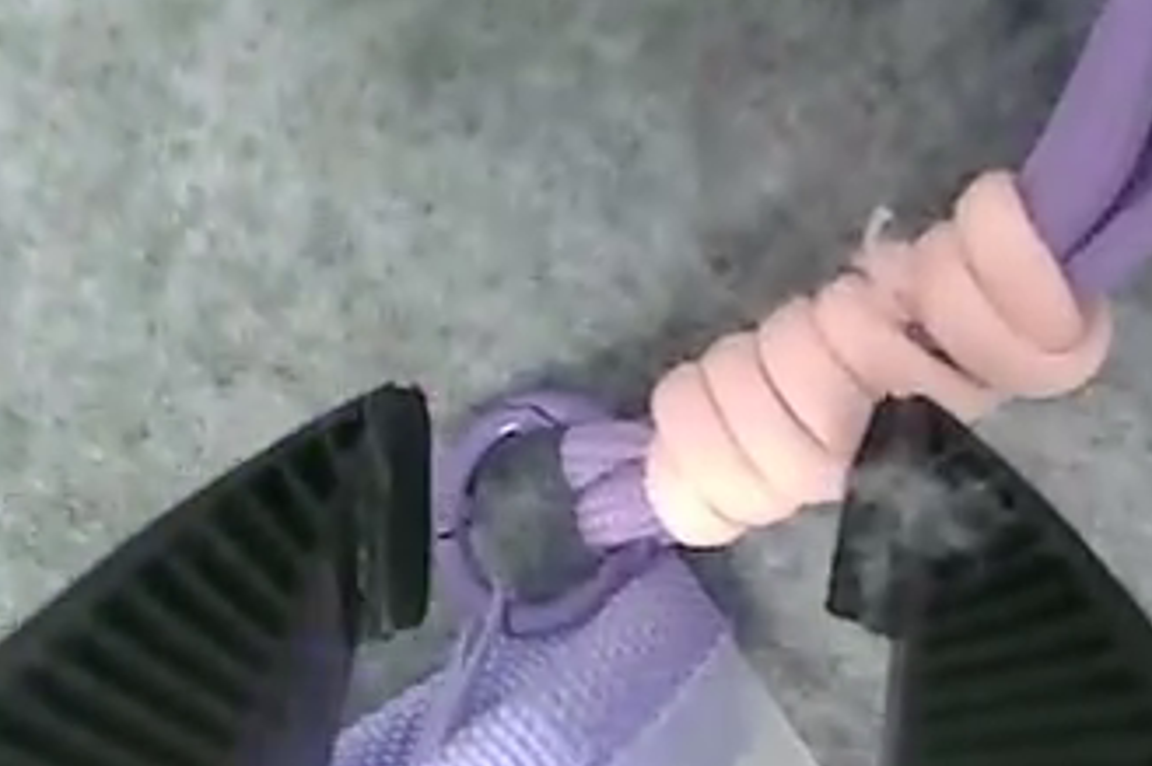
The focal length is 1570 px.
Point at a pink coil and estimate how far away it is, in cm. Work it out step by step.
Position in the image: (873, 358)
Edge pixels: (645, 458), (1059, 267)
Size in the image = √((1059 - 645)² + (458 - 267)²) = 456 px
Physical size ≈ 4.1 cm
Depth = focal length · physical size / size in the image = 1570 · 4.1 / 456 = 14.1 cm
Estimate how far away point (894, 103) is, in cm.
14.0
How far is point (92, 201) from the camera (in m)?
0.167
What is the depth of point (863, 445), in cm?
12.7
